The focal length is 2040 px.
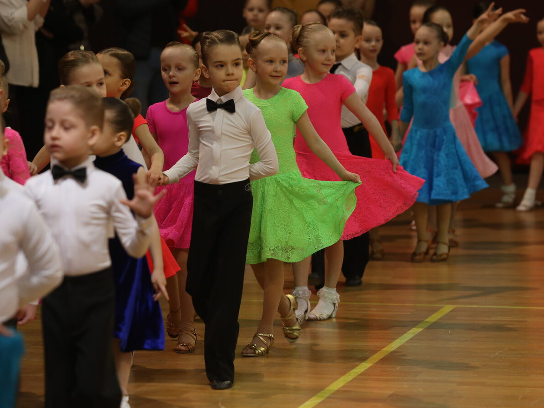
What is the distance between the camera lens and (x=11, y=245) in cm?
515

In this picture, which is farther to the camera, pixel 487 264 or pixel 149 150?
pixel 487 264

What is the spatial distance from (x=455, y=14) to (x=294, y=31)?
44.4 feet

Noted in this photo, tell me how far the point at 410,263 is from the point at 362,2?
7410mm

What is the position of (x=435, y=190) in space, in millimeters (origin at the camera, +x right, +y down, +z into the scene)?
(1121, -90, 13912)

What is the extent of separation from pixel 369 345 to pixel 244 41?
3736 millimetres

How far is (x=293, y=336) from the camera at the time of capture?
9885mm

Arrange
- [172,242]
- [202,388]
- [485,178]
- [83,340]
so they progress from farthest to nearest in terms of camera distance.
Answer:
[485,178] > [172,242] > [202,388] > [83,340]

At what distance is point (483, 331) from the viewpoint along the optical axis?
10.2 meters

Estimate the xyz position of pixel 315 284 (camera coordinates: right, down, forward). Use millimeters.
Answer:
(267, 492, 12370)

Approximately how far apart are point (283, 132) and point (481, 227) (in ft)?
27.7

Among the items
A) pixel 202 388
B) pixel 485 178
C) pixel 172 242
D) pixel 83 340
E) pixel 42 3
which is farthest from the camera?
pixel 485 178

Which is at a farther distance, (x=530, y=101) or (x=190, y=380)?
(x=530, y=101)

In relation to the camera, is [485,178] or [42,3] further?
[485,178]

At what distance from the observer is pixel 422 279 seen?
514 inches

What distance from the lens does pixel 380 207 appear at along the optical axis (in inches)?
438

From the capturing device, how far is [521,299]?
38.3 ft

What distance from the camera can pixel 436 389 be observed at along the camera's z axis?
8.12 metres

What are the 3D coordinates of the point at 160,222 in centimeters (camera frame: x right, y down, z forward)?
(-55, 9, 998)

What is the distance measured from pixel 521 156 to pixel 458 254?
5.23 meters

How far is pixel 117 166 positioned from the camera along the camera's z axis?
7327 mm

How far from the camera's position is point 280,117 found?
9238 mm

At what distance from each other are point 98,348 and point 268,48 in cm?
337
